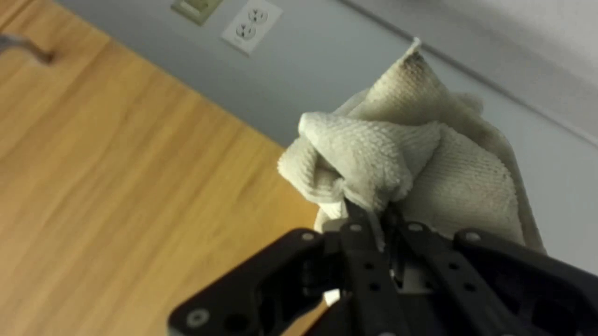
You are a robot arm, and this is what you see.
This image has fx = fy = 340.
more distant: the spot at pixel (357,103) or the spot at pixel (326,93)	the spot at pixel (326,93)
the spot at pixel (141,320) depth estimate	17.4 cm
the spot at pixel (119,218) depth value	18.3 cm
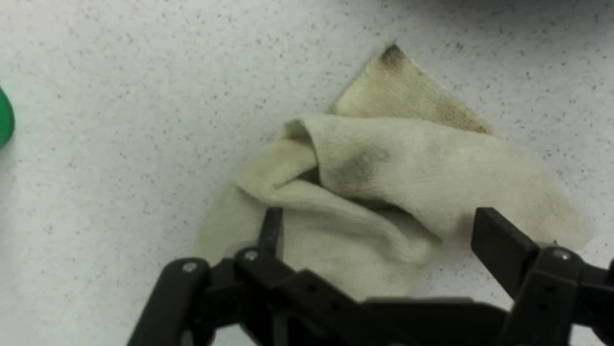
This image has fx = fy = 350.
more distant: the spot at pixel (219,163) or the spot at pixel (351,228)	the spot at pixel (219,163)
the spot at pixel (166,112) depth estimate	20.4 cm
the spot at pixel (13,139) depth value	22.1 cm
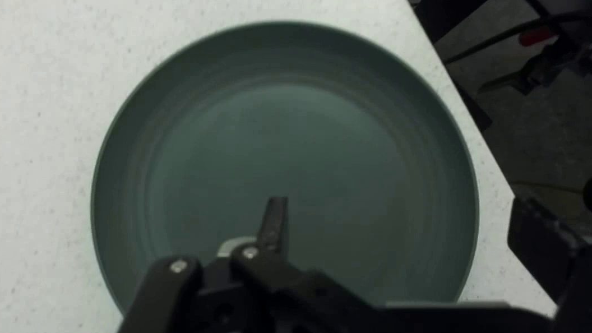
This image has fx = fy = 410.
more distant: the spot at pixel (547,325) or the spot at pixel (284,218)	the spot at pixel (284,218)
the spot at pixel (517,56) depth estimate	112.8 cm
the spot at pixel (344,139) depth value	29.5 cm
